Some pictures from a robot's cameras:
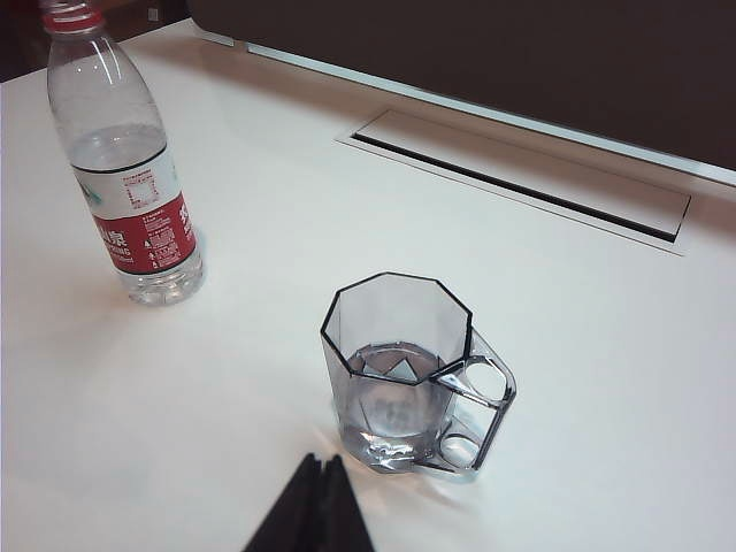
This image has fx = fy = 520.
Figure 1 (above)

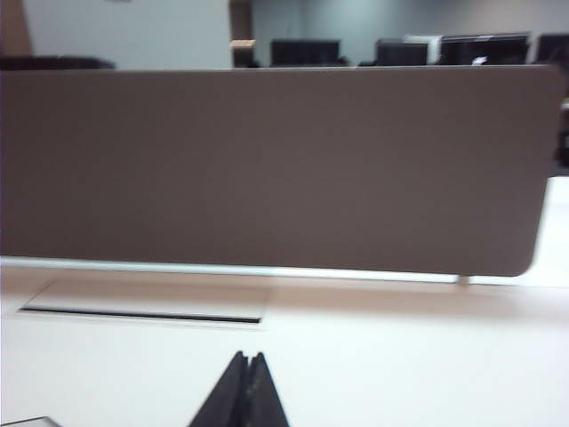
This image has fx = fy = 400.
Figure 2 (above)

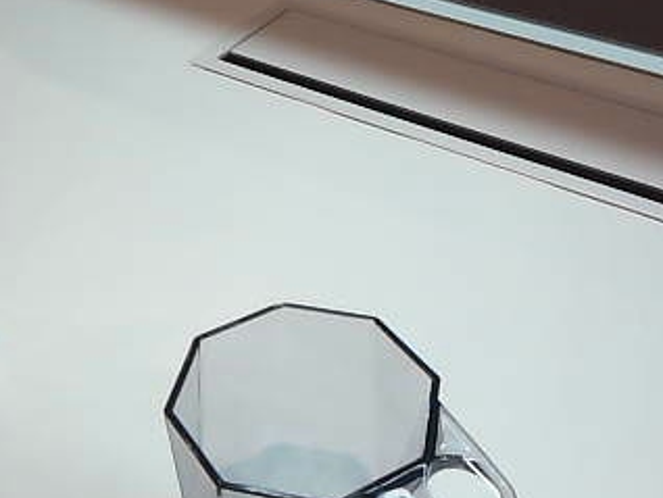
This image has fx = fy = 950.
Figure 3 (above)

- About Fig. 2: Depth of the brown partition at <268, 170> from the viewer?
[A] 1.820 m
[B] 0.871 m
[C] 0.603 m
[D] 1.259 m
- C
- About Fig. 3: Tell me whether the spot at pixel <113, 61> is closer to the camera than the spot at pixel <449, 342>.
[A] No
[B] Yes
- A
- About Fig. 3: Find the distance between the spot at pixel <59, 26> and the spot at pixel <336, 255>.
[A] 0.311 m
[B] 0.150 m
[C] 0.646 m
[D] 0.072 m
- A
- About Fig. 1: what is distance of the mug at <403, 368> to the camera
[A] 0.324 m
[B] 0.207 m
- A
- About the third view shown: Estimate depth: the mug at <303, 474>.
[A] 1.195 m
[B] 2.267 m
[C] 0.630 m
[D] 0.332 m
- D
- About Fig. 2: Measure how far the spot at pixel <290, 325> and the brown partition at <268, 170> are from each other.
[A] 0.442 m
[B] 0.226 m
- B
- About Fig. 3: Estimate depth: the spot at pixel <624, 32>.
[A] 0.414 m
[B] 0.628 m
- B
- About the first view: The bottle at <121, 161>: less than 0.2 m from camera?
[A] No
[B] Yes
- A
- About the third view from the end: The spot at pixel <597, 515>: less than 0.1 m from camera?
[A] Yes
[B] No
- B
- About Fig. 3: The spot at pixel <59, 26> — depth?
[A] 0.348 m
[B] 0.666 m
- B
